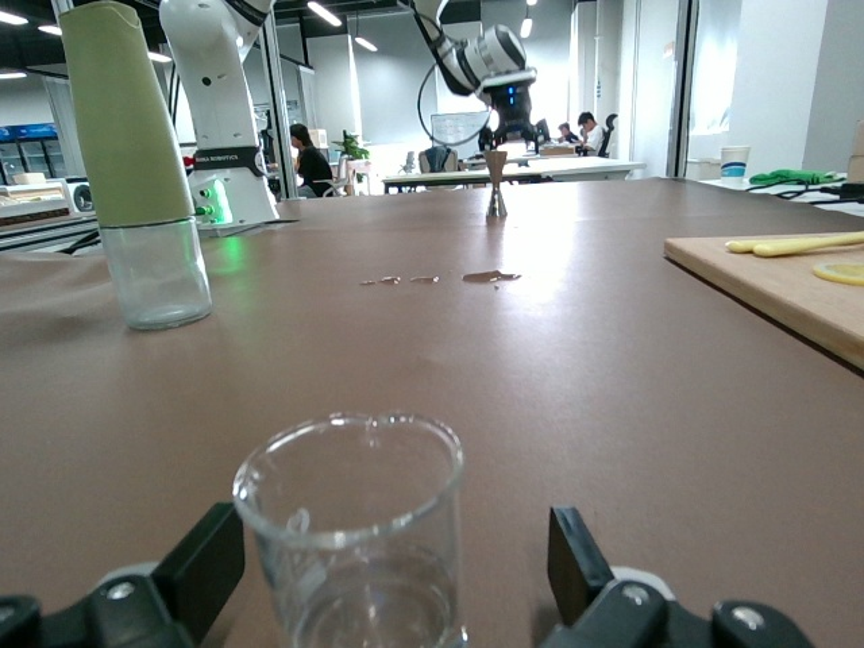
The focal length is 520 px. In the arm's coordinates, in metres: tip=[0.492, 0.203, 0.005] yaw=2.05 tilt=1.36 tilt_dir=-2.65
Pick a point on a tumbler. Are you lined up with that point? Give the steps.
Tumbler: at (354, 542)
Spot straight below the gripper: (405, 554)
Error right in the picture: about -0.010 m
Error up in the picture: about -0.024 m (as if seen from straight overhead; perspective puts the point's pixel above the landing spot)
Picture right, in the arm's axes = (cos(yaw), sin(yaw)) = (cos(2.05), sin(2.05)) = (-0.461, 0.887)
Picture up, in the arm's axes = (-sin(yaw), cos(yaw)) = (-0.887, -0.461)
Move = error right * picture right + error up * picture up = -0.010 * (-0.461, 0.887) + (-0.024) * (-0.887, -0.461) = (0.026, 0.002) m
New position = tip + move = (0.492, 0.203) + (0.026, 0.002) = (0.518, 0.205) m
Length of the move = sqrt(0.026^2 + 0.002^2) = 0.026 m
Lined up (within 0.02 m)? 0.026 >= 0.02, so no
